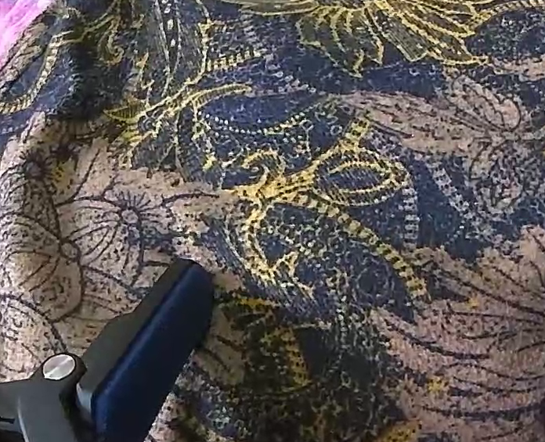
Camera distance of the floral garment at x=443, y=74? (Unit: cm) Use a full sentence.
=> Seen from the camera, the floral garment at x=443, y=74 lies at a depth of 12.8 centimeters.
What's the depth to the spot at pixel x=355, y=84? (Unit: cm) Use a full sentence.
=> Looking through the camera, the spot at pixel x=355, y=84 is about 13.2 centimeters away.
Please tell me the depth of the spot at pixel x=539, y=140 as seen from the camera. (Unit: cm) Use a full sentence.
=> The spot at pixel x=539, y=140 lies at roughly 10.9 centimeters from the camera.
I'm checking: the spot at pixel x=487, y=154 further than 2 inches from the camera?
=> yep
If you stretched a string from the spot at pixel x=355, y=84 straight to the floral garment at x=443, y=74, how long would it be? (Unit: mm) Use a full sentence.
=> The estimated distance from the floral garment at x=443, y=74 to the spot at pixel x=355, y=84 is 26 millimeters.
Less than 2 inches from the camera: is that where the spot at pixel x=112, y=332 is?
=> nope
